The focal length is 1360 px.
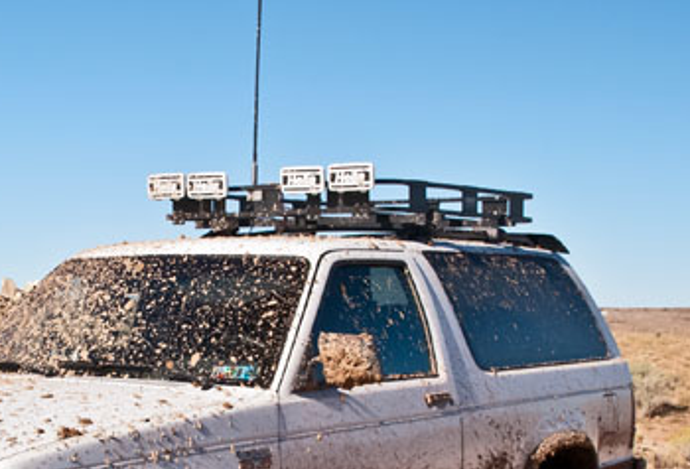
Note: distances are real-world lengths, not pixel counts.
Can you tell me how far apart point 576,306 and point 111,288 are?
295 cm

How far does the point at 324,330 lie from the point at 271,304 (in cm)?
25

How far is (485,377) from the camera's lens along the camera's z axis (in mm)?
6639

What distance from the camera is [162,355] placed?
562cm

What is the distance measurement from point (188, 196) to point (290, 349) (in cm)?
173

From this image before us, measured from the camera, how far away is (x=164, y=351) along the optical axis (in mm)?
5645

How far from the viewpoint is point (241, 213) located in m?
6.93

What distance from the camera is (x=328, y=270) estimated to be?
5910 millimetres

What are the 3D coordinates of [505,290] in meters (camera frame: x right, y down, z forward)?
(0.83, 0.30, 7.25)

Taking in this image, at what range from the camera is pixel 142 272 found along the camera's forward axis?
6160 mm

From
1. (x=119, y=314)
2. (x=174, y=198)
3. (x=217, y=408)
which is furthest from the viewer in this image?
(x=174, y=198)

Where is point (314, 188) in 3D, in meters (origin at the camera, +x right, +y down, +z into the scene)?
(-0.15, -0.23, 6.83)

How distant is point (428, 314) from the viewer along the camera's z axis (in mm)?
6431

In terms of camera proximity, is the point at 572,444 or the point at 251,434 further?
the point at 572,444

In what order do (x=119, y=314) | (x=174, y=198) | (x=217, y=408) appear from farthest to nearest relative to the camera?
(x=174, y=198) > (x=119, y=314) > (x=217, y=408)

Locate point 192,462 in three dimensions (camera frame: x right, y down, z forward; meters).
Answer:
(-0.54, 0.82, 4.81)

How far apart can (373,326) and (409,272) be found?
0.47 m

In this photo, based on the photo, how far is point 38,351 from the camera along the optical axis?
597cm

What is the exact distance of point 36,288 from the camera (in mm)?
6598

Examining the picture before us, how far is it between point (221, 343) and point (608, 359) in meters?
3.15

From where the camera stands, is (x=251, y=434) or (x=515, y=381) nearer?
(x=251, y=434)

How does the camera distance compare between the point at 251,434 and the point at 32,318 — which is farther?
the point at 32,318

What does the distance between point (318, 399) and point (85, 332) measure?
116 cm
